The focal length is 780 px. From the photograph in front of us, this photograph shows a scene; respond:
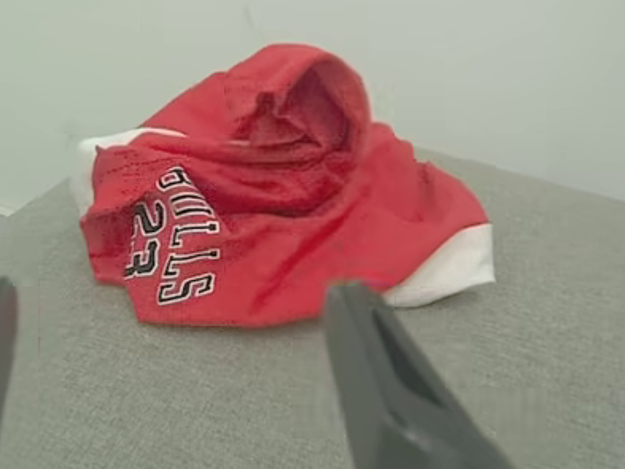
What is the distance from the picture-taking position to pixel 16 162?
0.884 metres

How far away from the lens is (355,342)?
3.93 inches

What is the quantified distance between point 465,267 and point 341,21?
424 mm

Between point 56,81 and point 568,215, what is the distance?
0.572 meters

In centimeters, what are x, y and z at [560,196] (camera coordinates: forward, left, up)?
(51.5, -14.7, 2.3)

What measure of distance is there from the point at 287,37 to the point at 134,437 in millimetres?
544

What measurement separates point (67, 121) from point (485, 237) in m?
0.601

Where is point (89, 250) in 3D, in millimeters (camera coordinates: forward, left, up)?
(364, 108, -7)

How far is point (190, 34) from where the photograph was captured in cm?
77.4

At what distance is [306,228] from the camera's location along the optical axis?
1.129ft

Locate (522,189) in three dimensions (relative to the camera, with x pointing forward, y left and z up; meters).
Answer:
(0.517, -0.125, 0.027)

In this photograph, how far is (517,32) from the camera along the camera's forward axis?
70.4 centimetres

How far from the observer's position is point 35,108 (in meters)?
0.851

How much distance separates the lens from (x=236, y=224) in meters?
0.337

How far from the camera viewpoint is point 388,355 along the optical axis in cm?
9.7

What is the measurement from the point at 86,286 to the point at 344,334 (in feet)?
0.894

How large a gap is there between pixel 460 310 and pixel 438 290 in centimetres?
1.7

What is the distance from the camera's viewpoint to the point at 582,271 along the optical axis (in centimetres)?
42.3
